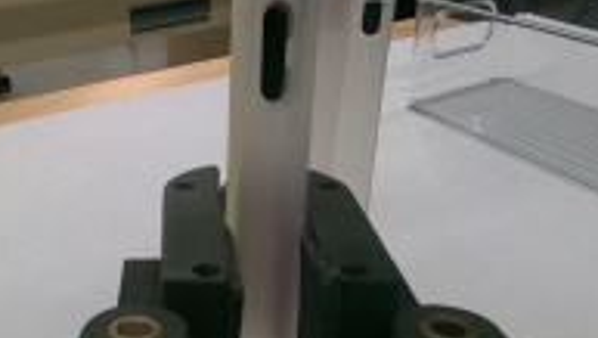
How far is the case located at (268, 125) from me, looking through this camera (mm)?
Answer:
82 mm
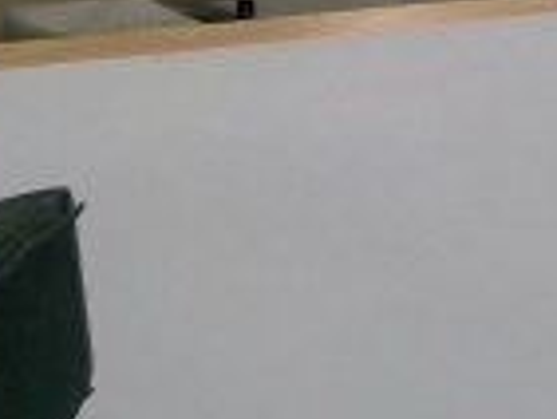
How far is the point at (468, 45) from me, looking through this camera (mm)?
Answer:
454 mm
